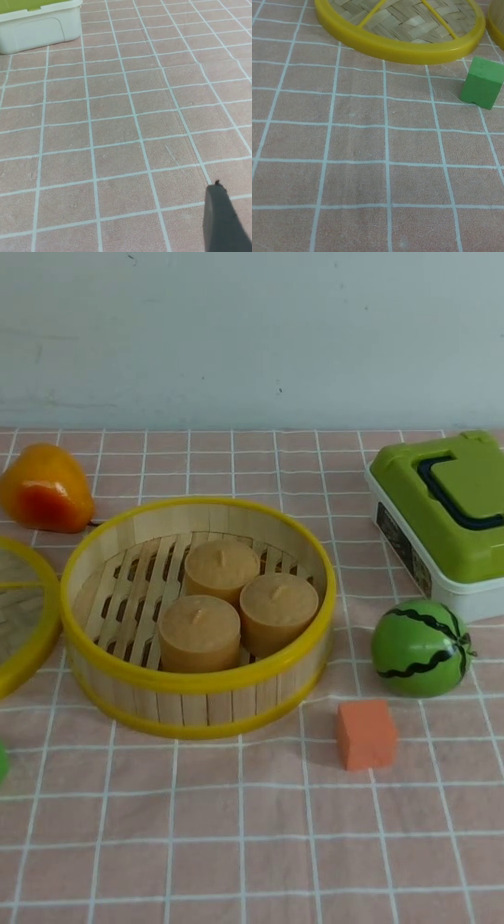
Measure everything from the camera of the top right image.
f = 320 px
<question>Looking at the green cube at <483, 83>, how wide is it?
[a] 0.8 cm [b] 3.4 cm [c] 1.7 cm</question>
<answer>b</answer>
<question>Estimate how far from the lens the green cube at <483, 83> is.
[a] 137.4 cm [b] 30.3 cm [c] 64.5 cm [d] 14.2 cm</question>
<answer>b</answer>
